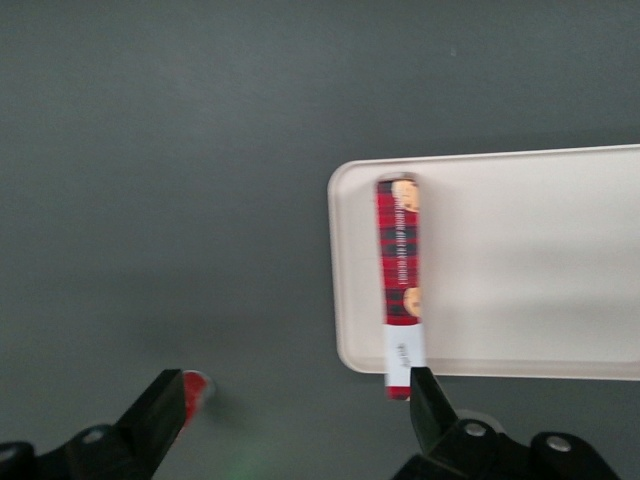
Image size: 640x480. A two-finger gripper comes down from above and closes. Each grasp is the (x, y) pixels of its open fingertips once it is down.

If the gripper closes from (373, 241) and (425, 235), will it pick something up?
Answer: No

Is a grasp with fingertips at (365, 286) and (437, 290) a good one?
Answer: Yes

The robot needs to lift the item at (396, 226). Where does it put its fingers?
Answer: [[373, 290], [428, 288]]

